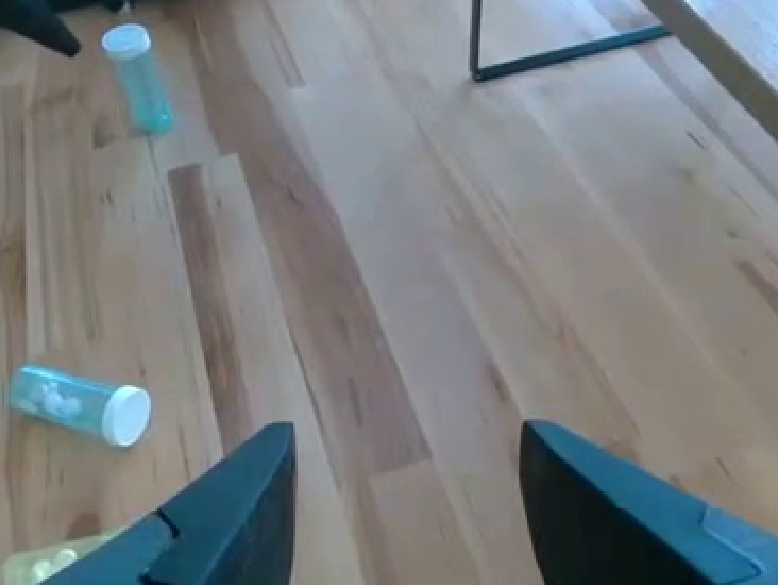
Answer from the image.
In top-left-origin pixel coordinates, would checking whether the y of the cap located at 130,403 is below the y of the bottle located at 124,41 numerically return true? no
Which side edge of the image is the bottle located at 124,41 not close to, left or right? right
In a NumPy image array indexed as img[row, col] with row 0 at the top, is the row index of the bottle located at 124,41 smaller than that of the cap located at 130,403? yes
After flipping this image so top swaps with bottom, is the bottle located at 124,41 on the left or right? left
